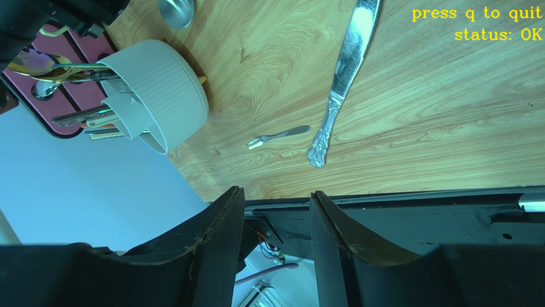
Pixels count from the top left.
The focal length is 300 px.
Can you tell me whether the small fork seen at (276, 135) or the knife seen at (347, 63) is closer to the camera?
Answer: the knife
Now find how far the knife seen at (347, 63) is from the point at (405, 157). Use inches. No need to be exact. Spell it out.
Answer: four inches
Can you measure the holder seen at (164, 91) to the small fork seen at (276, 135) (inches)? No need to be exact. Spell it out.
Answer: six inches
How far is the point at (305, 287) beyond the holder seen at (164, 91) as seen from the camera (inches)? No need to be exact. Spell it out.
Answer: thirteen inches
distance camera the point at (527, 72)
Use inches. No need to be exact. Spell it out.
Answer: seven inches
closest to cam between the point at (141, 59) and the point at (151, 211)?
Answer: the point at (141, 59)
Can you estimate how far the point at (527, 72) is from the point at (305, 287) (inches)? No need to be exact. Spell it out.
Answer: twenty-six inches
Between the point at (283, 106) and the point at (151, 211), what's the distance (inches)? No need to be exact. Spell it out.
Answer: twenty-six inches
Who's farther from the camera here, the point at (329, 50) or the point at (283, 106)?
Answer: the point at (283, 106)
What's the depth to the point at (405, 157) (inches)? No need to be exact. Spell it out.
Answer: eleven inches
